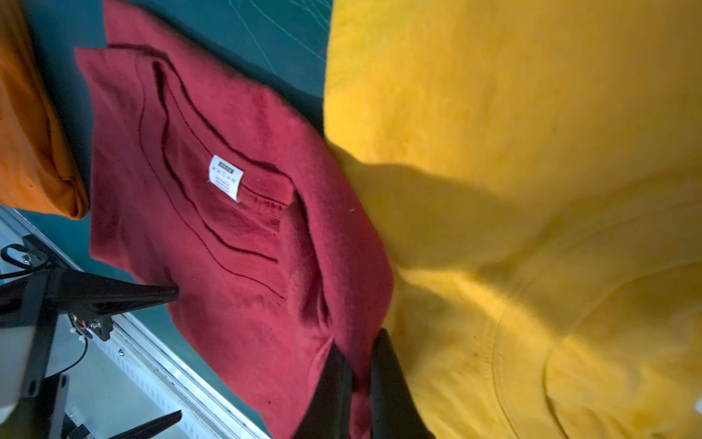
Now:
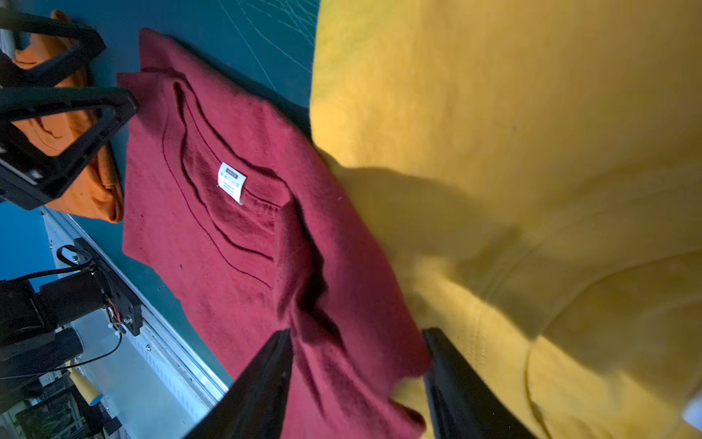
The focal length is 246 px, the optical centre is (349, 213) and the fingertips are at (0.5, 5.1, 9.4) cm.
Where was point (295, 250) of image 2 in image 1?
[304, 253]
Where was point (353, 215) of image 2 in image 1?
[365, 224]
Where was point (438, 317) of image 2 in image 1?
[456, 318]
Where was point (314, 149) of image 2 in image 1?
[326, 145]
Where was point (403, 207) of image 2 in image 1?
[423, 208]
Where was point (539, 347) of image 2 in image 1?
[562, 346]
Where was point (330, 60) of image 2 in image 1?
[351, 45]
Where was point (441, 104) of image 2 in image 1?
[477, 100]
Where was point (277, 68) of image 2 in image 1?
[279, 50]
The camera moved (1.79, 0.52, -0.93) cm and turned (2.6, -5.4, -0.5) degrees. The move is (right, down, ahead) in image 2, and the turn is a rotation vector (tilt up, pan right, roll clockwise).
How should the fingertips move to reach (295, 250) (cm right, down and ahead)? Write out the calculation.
Same point in image 1: (304, 253)
Lens distortion: small
With the camera's turn undone = (304, 253) rotated by (-2.6, 5.4, 0.5) degrees = (327, 264)
Parallax in x = 327 - 295 = 32 px
Pixels from centre = 327 - 349 = -22 px
Depth = (focal length * move right - pixels from centre * move ahead) / parallax = (246 * 1.79 - (-22) * (-0.93)) / 32 = (440.34 - 20.46) / 32 = 419.88 / 32 = 13.1 cm
Right of the camera ~ -2.9 cm
Down from the camera ~ 1.8 cm
Offset = (right, down, depth) - fingertips = (-2.9, 1.8, 13.1) - (0.5, 5.1, 9.4) = (-3.4, -3.3, 3.7) cm
Between the fingers? no
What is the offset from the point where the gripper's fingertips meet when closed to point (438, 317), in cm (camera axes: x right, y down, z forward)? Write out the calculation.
Same point in image 1: (456, 318)
Lens distortion: small
With the camera's turn undone = (456, 318) rotated by (-2.6, 5.4, 0.5) degrees = (486, 338)
Parallax in x = 486 - 438 = 48 px
Pixels from centre = 486 - 349 = 137 px
Depth = (focal length * move right - pixels from centre * move ahead) / parallax = (246 * 1.79 - 137 * (-0.93)) / 48 = (440.34 - (-127.41)) / 48 = 567.75 / 48 = 11.8 cm
Right of the camera ~ 4.3 cm
Down from the camera ~ 4.7 cm
Offset = (right, down, depth) - fingertips = (4.3, 4.7, 11.8) - (0.5, 5.1, 9.4) = (3.8, -0.4, 2.4) cm
Between the fingers? no
